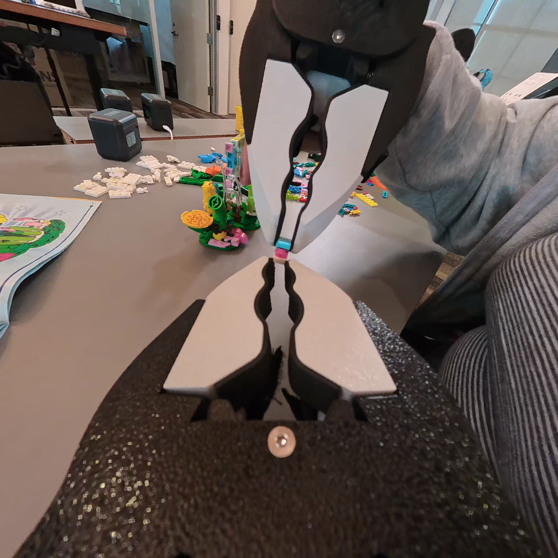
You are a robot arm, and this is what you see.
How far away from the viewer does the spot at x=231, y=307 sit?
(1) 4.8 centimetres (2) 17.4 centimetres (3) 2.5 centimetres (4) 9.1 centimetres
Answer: 4
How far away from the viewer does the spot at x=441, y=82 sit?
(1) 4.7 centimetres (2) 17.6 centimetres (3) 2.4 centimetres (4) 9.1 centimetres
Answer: 2
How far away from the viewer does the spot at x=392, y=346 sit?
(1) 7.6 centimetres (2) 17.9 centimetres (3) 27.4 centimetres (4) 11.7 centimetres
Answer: 1
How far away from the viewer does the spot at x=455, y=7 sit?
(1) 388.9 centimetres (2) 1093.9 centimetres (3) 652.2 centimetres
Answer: 1
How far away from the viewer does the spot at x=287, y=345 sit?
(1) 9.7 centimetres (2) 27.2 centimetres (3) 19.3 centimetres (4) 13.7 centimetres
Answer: 3
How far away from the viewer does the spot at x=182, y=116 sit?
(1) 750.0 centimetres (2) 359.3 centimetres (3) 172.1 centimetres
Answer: 2
